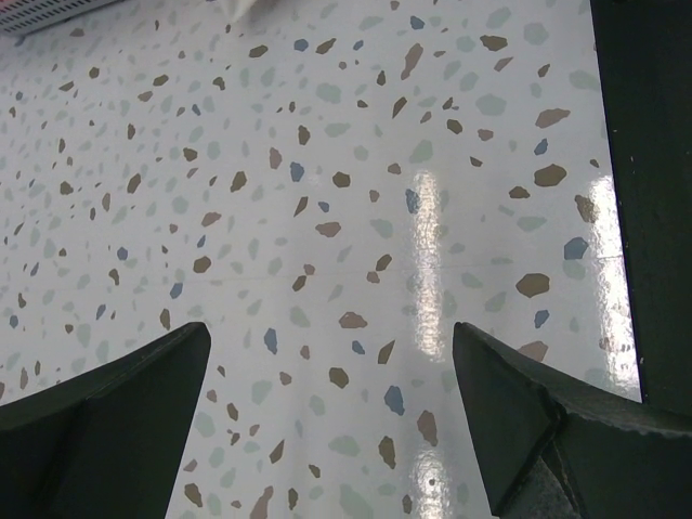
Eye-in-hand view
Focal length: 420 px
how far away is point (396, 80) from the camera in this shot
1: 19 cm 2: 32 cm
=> 2
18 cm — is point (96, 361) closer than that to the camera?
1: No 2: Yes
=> 1
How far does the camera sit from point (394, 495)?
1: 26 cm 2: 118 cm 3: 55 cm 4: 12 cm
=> 1
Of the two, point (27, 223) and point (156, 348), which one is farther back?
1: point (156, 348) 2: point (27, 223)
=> 2
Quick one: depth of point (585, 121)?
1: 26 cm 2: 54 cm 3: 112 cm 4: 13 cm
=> 1
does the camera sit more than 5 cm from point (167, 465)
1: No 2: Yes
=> 2
